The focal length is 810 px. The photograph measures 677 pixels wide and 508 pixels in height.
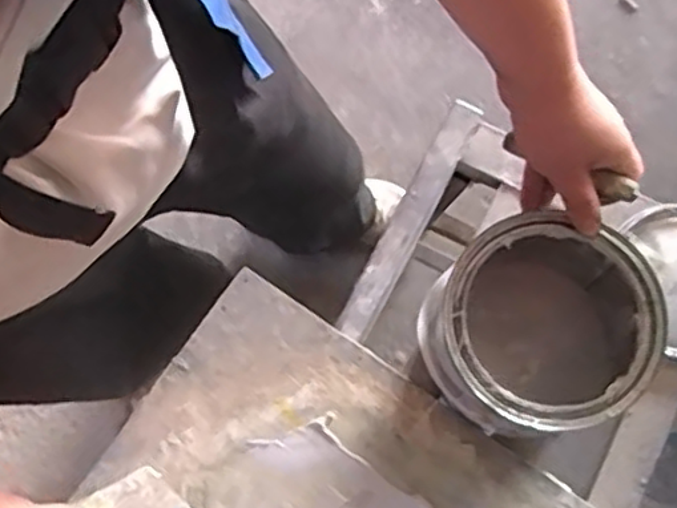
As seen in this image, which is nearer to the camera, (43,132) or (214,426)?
(43,132)

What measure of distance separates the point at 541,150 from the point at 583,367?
0.248m

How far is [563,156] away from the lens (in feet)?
1.782

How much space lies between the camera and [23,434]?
1.408 metres

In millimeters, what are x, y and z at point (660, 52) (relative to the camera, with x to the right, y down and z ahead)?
(613, -383, 1533)

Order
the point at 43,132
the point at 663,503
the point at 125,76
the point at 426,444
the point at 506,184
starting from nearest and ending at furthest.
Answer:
the point at 43,132, the point at 125,76, the point at 426,444, the point at 506,184, the point at 663,503

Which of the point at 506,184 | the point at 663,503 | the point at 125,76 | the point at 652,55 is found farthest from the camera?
the point at 652,55

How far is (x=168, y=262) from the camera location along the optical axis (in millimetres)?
1078

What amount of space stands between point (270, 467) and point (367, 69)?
102.6cm

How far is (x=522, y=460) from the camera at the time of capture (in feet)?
2.249

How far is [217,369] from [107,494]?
5.31 inches

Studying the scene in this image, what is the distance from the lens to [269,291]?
0.721 m

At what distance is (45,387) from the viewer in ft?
2.755

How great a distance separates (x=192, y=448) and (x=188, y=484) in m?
0.030

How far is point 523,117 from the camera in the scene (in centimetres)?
53.9

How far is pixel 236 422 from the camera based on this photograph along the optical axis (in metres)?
0.697

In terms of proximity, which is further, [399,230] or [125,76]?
[399,230]

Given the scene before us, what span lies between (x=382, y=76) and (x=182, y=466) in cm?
104.2

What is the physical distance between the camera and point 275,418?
0.697m

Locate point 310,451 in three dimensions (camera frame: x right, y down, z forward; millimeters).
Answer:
(-24, 169, 689)

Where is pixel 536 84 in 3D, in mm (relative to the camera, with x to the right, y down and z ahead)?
(123, -105, 501)

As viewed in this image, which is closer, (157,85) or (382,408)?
(157,85)

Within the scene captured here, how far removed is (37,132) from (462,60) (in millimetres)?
1280
